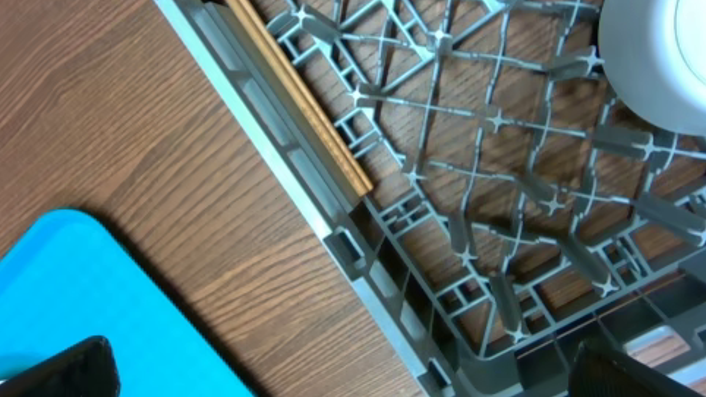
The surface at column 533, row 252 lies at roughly 34.7 cm from the camera.
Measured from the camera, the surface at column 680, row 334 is 26.6 cm away.
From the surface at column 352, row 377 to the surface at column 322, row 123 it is 20.9 cm.
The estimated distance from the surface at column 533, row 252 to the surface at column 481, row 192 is 5.8 cm.
